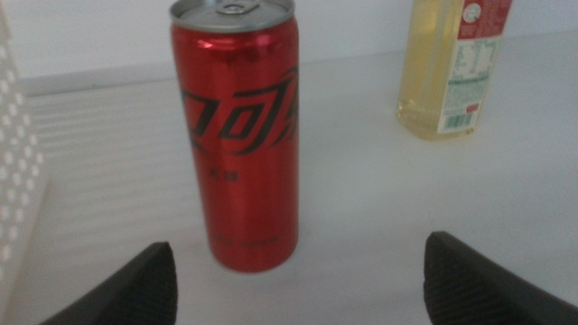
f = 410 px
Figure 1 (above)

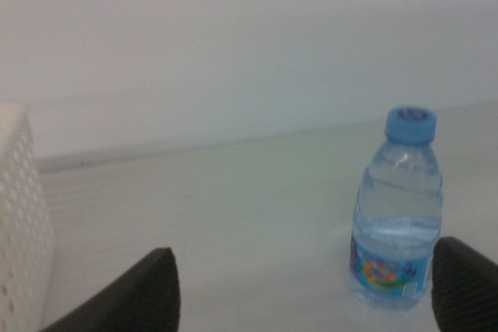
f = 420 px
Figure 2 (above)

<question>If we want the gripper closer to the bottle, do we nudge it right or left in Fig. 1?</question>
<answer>Right.</answer>
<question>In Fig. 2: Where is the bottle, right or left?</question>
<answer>Right.</answer>
